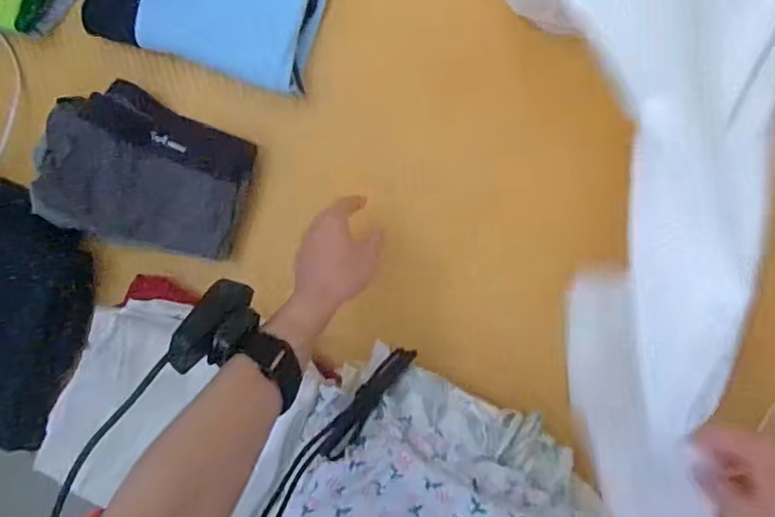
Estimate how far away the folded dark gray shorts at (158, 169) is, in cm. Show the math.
Endpoints: (42, 136), (246, 204)
True size ~ 23.5 cm
Size in pixels = sqrt((246 - 42)**2 + (204 - 136)**2) = 215 px
Focal length ~ 630 px
Depth = focal length * true size / size in pixels = 630 * 23.5 / 215 = 68.9 cm
